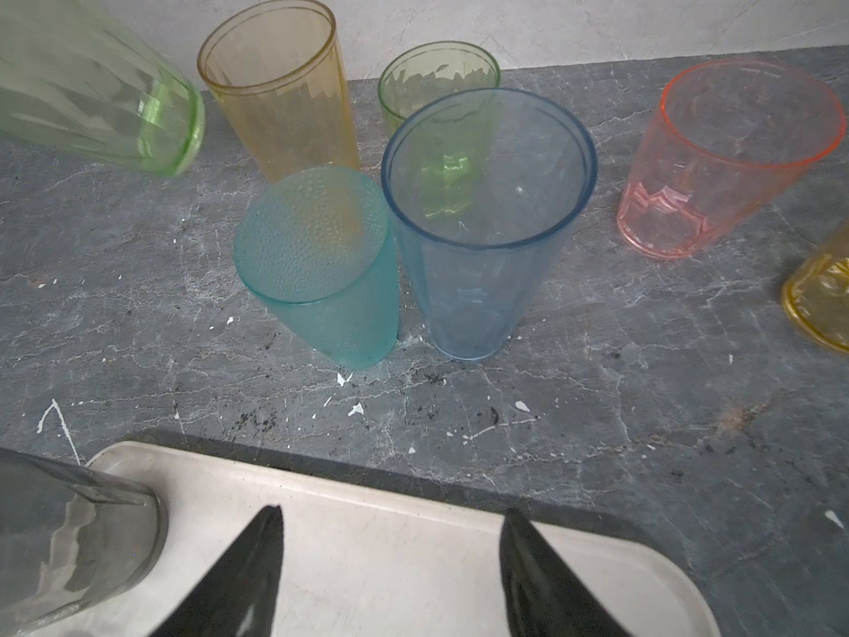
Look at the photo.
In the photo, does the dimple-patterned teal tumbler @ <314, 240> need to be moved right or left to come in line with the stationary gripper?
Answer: right
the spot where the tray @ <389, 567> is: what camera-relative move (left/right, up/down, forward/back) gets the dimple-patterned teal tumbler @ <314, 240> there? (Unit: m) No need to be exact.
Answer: 0.04 m right, 0.17 m down and 0.03 m forward
